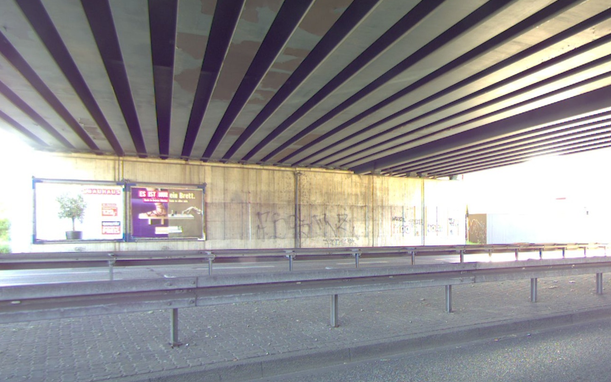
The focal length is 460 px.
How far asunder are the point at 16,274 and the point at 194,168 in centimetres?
1188

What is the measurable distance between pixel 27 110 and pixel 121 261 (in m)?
11.3

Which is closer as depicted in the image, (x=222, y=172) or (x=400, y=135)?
(x=400, y=135)

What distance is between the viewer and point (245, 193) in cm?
2648

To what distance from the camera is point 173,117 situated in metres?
17.2

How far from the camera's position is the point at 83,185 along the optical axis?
75.9 ft

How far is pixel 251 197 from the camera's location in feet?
87.5

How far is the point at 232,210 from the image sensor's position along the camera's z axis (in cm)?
2616

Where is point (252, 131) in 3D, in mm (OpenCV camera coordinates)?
(-2165, -2337, 19638)

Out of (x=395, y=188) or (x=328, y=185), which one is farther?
(x=395, y=188)

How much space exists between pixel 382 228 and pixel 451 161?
6.17 meters

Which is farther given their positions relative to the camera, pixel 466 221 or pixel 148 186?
pixel 466 221

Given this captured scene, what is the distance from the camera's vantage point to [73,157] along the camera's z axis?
2311 centimetres

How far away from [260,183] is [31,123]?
1159cm

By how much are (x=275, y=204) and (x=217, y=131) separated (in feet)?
18.3

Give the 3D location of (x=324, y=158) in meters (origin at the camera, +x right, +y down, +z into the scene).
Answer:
(1.17, -1.82, 27.54)

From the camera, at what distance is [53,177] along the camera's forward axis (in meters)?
22.7

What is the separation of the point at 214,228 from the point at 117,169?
550cm

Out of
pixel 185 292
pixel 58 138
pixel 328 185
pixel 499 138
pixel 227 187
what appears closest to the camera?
pixel 185 292

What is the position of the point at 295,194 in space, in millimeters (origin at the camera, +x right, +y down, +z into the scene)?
(-585, 199, 27766)

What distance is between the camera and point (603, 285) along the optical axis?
9008 millimetres

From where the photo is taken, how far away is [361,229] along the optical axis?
97.3 ft

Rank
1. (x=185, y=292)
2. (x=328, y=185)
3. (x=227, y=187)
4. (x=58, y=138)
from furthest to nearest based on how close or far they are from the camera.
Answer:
(x=328, y=185), (x=227, y=187), (x=58, y=138), (x=185, y=292)
